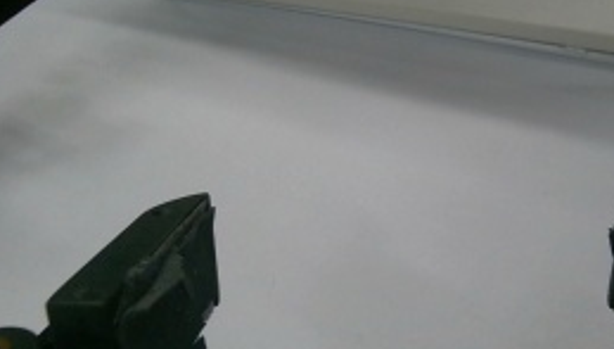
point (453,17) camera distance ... 25.9 centimeters
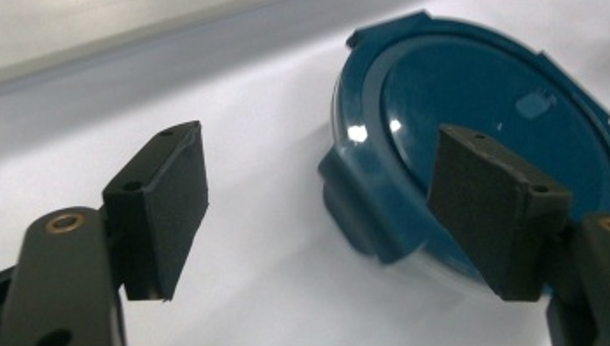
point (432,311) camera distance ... 19.8 centimeters
